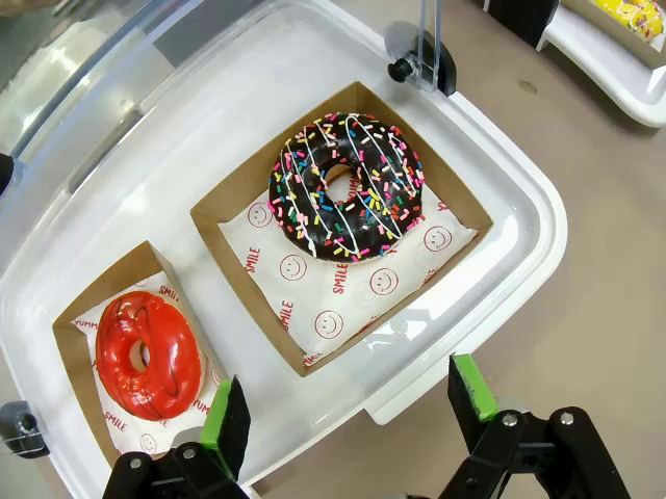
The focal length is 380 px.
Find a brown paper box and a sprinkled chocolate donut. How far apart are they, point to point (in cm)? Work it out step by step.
Brown paper box: at (239, 189), depth ≈ 24.2 cm
Sprinkled chocolate donut: at (357, 229), depth ≈ 21.0 cm
Gap in the image plane ≈ 8.1 cm
Depth gap = 24.2 − 21.0 = 3.2 cm
Straight-line distance = √(gap in the image plane² + depth gap²) = √(8.1² + 3.2²) = 8.7 cm
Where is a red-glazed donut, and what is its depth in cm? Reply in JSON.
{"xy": [156, 394], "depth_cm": 21.3}
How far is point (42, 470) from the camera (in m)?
0.267
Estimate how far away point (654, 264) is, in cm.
21.2
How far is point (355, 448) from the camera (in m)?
0.231
